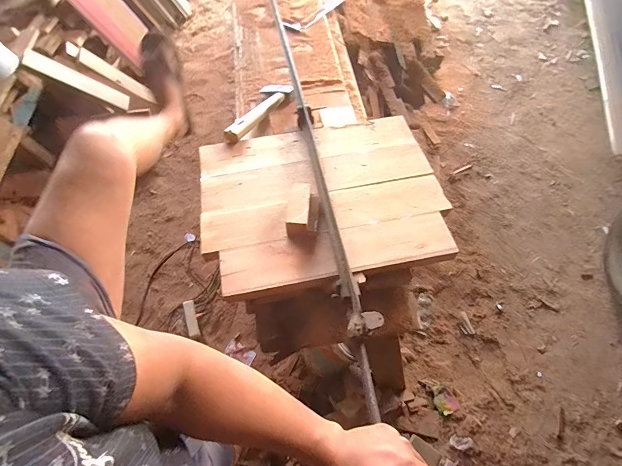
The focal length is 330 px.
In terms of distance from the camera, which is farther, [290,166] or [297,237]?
[290,166]

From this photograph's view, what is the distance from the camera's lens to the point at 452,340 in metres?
1.484

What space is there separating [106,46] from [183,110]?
1.687 m

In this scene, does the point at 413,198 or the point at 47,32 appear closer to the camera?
the point at 413,198

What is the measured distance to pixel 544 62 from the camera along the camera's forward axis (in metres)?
2.112

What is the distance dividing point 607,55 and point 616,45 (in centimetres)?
7.3

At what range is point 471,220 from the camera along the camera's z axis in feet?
5.703

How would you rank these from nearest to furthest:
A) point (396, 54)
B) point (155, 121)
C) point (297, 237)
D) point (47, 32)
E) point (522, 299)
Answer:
1. point (297, 237)
2. point (155, 121)
3. point (396, 54)
4. point (522, 299)
5. point (47, 32)

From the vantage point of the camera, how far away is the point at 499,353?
144.4 cm

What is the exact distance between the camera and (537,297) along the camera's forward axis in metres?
1.563

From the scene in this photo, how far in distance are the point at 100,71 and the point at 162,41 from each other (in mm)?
1357

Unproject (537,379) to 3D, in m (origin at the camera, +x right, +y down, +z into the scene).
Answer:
(0.971, 0.629, 1.403)

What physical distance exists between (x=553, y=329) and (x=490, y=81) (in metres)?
1.561

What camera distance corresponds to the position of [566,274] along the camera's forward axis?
1.587 m

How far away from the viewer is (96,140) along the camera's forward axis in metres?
0.501

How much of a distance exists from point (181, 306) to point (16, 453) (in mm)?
1443

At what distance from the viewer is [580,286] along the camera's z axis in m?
1.552

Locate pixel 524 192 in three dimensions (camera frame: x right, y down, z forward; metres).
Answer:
(1.172, -0.221, 1.795)

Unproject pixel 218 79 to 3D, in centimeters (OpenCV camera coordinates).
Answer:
(-61.0, -100.8, 215.2)

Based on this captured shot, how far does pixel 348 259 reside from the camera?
0.680m

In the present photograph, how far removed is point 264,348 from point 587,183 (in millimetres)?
1964

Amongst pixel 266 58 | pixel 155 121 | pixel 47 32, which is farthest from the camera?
pixel 47 32
